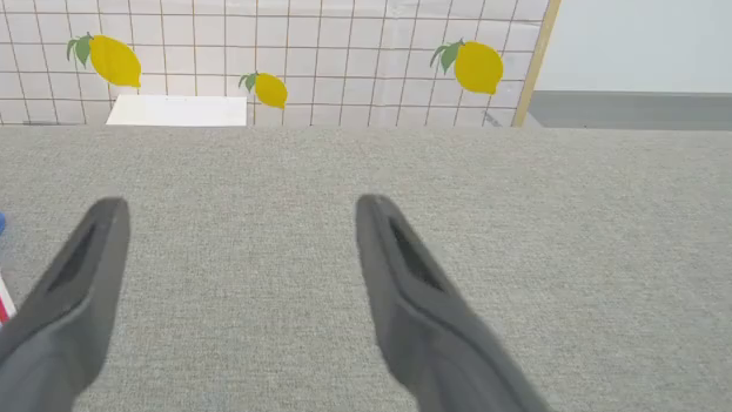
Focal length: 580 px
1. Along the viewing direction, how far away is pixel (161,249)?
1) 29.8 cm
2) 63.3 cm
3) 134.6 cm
1)
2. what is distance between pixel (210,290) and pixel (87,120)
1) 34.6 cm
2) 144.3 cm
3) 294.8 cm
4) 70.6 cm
4)
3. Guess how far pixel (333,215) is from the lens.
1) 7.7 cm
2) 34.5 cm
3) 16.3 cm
2)
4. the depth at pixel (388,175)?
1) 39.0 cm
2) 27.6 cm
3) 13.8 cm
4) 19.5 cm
1)
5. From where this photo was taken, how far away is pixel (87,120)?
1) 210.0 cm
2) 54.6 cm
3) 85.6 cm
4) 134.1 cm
3)
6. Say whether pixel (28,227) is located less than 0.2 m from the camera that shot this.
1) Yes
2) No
2)
